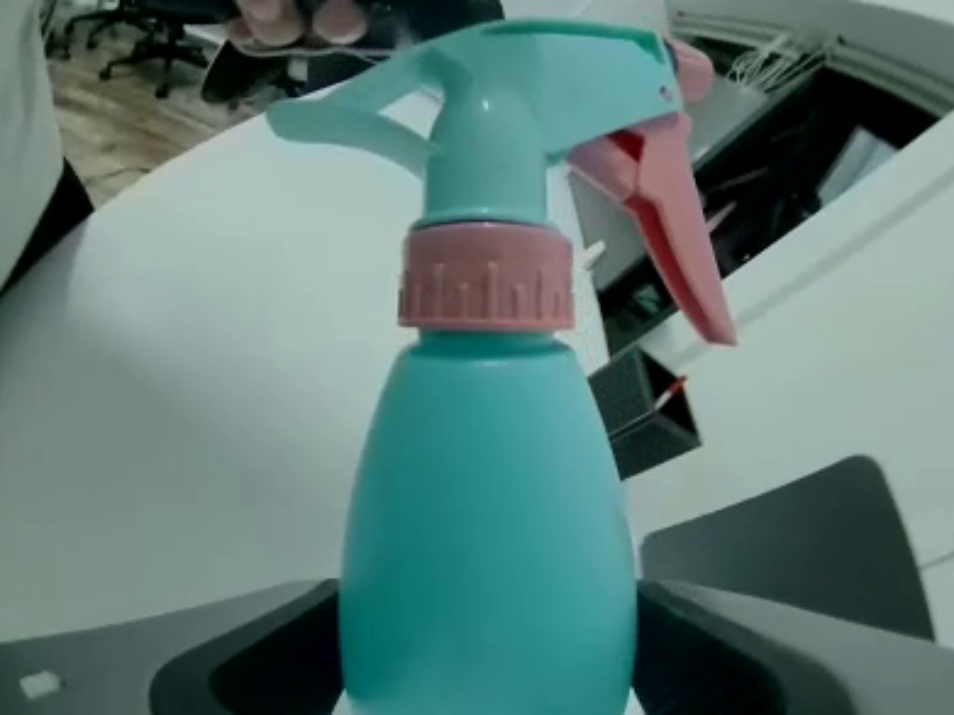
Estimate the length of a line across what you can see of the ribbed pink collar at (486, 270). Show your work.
Physical size ≈ 2.2 cm
Opposite edges: (486, 220), (486, 330)
Size in the image = 330 - 220 = 110 px
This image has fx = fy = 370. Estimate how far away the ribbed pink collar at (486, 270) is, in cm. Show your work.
Distance = focal length * physical size / size in the image = 370 * 2.2 / 110 = 7.4 cm
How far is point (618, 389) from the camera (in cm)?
33.9
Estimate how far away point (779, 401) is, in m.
0.482
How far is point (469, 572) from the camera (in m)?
0.067
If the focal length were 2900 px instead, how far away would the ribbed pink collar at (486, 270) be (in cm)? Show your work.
Distance = focal length * physical size / size in the image = 2900 * 2.2 / 110 = 58.0 cm
